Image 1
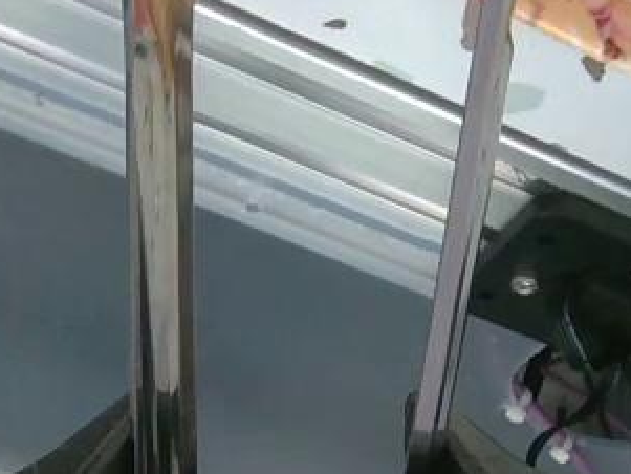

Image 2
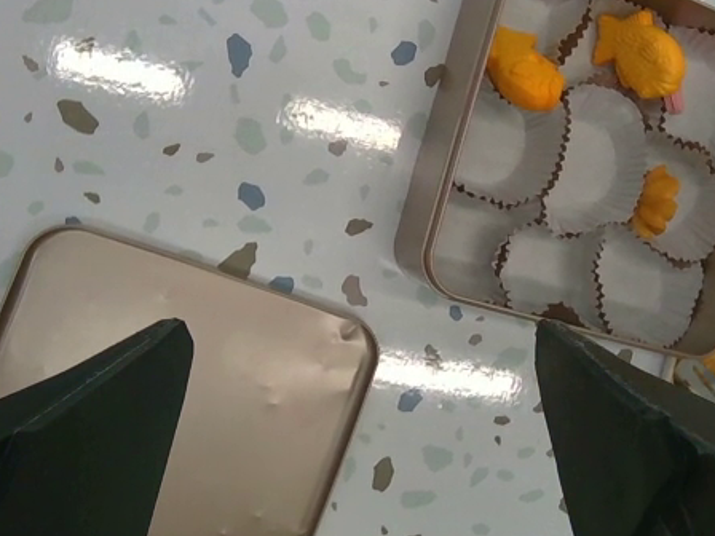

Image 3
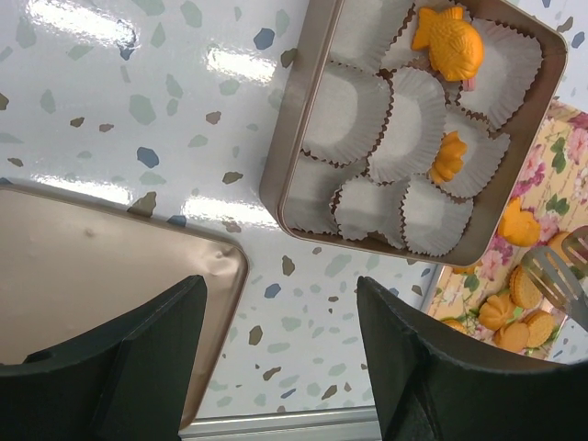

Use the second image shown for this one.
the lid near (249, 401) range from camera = 0.342 metres
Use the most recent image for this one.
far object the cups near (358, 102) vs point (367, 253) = point (367, 253)
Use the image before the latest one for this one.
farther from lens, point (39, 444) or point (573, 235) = point (573, 235)
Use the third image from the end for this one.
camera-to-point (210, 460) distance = 0.516 metres
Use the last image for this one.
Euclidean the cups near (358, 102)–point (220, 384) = 0.271 metres
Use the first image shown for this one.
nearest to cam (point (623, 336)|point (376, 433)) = point (623, 336)
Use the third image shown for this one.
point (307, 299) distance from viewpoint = 0.323 metres
